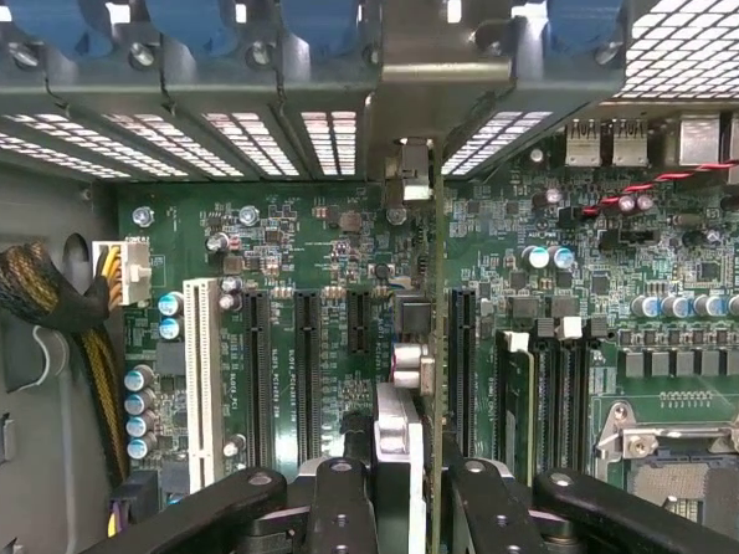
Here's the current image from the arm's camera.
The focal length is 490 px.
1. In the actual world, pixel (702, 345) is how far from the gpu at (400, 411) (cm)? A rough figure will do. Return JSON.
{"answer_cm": 15}
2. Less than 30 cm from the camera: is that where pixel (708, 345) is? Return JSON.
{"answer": true}
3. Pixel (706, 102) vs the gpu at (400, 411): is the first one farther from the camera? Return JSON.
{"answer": true}
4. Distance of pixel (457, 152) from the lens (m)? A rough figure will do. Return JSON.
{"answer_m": 0.14}
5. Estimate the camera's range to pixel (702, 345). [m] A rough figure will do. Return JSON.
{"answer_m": 0.20}
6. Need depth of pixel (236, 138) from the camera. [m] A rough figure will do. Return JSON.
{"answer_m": 0.12}
